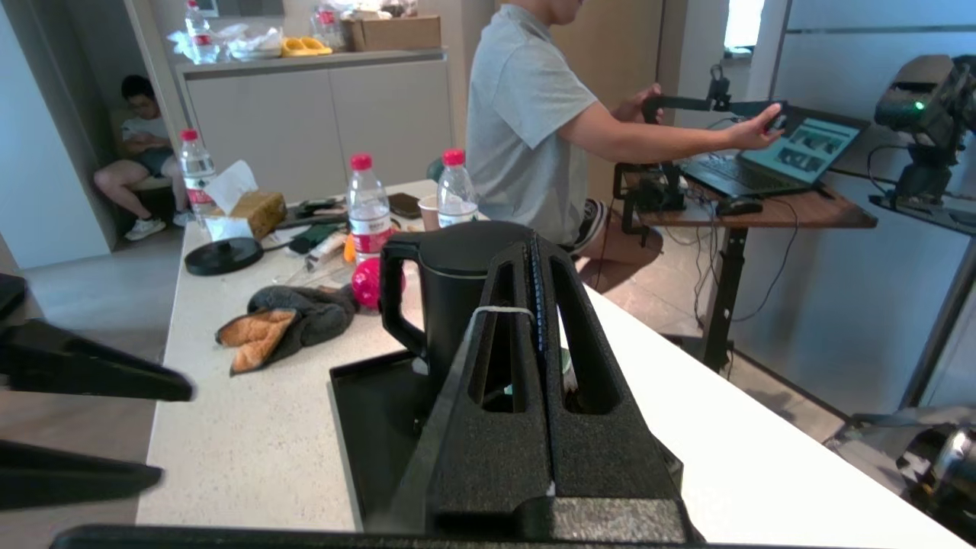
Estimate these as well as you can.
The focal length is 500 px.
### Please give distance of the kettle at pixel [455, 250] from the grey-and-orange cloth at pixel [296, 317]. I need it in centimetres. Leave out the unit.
34.6

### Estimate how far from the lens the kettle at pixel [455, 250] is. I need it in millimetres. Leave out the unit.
471

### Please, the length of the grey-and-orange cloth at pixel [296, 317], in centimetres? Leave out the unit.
19.4

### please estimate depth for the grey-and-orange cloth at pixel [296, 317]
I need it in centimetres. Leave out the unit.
70.3

